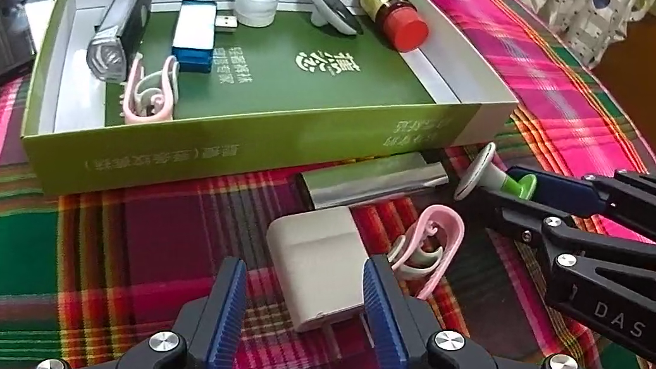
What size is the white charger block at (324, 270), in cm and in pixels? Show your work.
Physical span ≈ 4.1 cm
Edge pixels: (306, 213), (340, 320)
Apparent span = √((340 − 306)² + (320 − 213)²) = 112 px
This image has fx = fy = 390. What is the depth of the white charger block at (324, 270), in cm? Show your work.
Depth = focal length × physical span / apparent span = 390 × 4.1 / 112 = 14.3 cm
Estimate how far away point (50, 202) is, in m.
0.141
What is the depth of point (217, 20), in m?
0.214
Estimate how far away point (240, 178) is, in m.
0.169
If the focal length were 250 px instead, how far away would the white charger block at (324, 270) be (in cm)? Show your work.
Depth = focal length × physical span / apparent span = 250 × 4.1 / 112 = 9.2 cm
